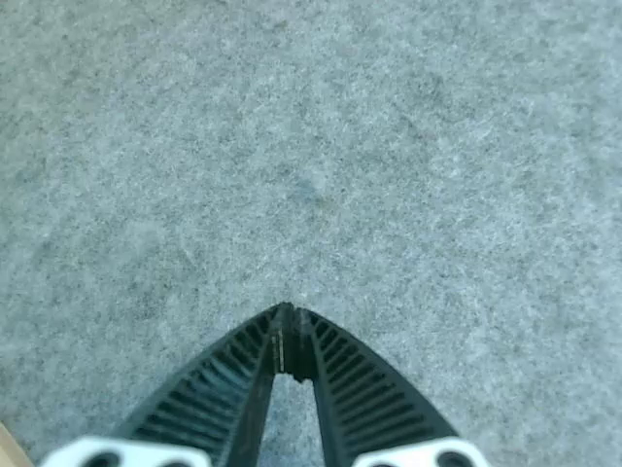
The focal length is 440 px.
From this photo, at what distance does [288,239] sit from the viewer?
177 mm

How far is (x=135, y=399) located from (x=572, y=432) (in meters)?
0.15

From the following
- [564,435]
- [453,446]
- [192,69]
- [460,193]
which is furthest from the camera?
[192,69]

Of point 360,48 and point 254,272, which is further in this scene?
point 360,48

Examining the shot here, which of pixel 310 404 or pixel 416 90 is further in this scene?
pixel 416 90

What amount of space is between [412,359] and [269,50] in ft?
0.53

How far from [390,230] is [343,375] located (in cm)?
8.2

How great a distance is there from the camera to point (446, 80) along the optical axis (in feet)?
0.63

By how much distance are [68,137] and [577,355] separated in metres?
0.24

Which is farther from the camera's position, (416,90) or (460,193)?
(416,90)

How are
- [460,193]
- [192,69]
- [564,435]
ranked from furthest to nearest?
[192,69]
[460,193]
[564,435]

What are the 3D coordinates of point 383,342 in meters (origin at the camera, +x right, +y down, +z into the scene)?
(0.022, 0.039, 0.156)

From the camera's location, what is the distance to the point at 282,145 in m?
0.20

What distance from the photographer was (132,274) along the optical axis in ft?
0.60

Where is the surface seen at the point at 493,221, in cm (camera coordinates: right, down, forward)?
(6.4, -0.5, 16.6)

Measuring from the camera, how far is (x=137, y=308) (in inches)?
6.99

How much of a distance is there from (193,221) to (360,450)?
0.436 feet

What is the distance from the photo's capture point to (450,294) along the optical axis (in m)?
0.16

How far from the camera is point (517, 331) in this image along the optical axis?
5.89 inches

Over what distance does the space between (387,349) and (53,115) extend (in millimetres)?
204

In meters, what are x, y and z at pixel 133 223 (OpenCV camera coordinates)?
(-0.083, -0.005, 0.194)

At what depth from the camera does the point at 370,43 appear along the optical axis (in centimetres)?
20.9

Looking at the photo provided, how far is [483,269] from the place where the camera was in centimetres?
16.0
